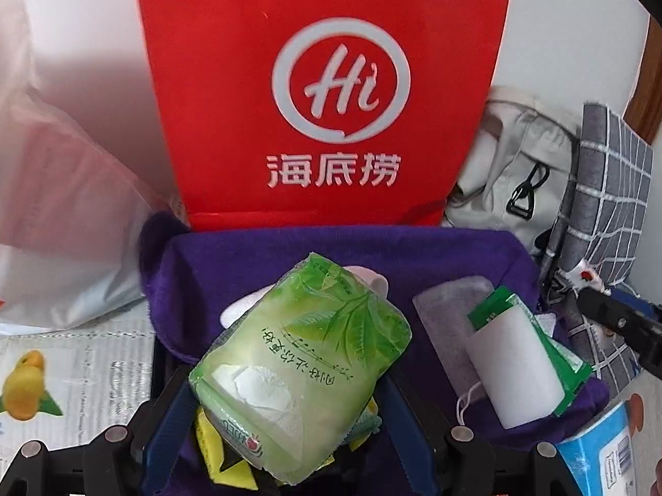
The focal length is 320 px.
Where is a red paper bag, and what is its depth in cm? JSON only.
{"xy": [323, 73], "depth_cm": 15.0}
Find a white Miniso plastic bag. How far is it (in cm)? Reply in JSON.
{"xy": [23, 223], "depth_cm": 12.4}
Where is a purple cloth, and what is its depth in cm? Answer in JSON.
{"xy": [191, 274], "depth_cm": 24.0}
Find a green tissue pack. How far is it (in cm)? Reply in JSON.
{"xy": [283, 385], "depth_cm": 9.9}
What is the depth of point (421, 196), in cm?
23.5
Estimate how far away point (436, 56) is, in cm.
14.0
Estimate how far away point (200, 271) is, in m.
0.243
